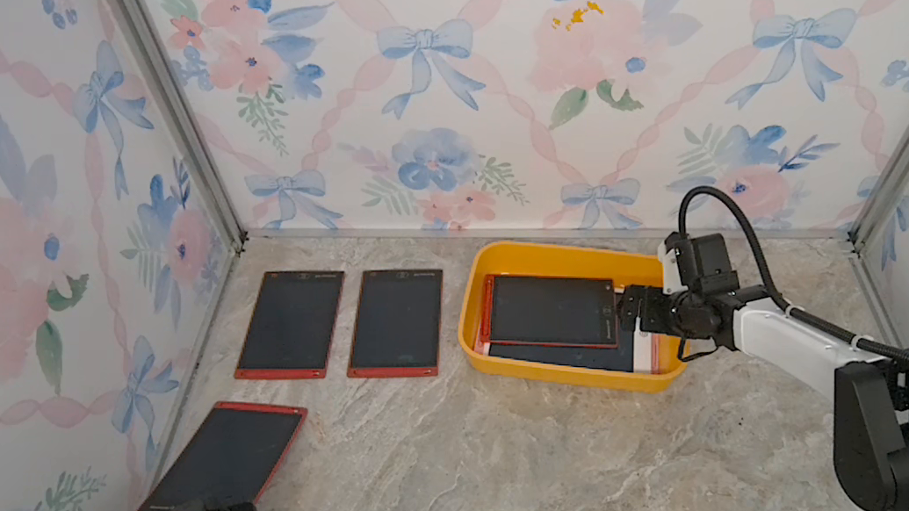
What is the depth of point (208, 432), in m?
0.963
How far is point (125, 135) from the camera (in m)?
0.922
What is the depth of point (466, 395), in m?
1.019
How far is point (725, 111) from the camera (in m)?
1.063
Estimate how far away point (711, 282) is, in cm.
80.7
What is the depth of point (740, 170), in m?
1.163
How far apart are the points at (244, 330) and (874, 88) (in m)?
1.089
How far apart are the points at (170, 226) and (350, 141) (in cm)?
31.9
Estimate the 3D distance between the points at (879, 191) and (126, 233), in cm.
123.1
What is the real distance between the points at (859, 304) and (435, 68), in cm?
82.2
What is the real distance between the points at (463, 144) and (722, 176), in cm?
46.5
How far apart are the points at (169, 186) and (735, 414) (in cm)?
96.2
